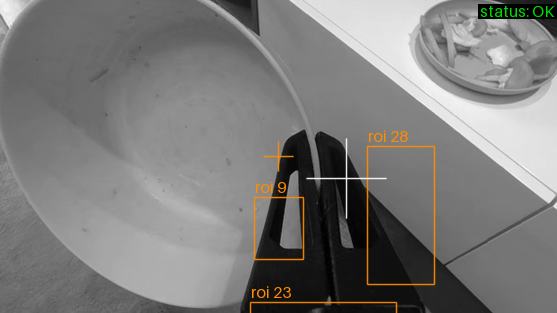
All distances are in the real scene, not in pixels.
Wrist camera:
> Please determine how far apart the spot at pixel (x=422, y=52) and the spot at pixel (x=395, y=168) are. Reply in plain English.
The distance is about 19.9 centimeters.
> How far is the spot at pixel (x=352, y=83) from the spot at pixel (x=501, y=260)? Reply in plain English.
I'd say 35.7 centimeters.
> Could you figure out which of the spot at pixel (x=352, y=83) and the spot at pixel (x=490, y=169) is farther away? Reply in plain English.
That would be the spot at pixel (x=352, y=83).
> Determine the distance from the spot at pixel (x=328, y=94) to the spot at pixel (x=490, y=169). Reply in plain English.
Looks like 31.1 centimeters.
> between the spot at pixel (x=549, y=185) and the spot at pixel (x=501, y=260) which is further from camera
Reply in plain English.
I think the spot at pixel (x=501, y=260).
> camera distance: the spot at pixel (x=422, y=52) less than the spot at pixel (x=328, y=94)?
Yes.
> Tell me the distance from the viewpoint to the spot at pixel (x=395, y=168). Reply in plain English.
It's 60.1 centimeters away.
